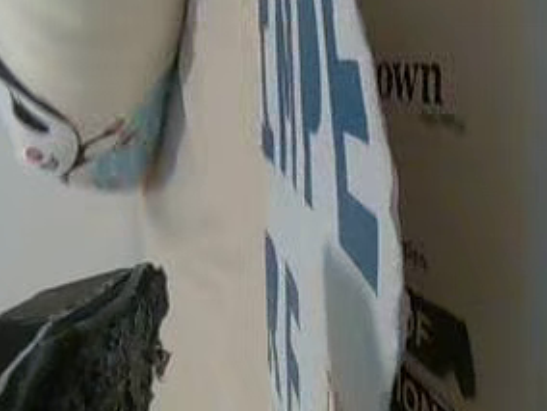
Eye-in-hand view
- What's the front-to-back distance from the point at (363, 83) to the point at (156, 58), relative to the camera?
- 317 mm.
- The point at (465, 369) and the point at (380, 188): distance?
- 39 mm.
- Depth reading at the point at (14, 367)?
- 73 mm.
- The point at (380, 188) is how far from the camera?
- 74 mm.
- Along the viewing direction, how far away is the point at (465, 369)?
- 102 mm.
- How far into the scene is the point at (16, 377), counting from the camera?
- 72 mm.
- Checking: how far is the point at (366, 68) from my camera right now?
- 75 mm.
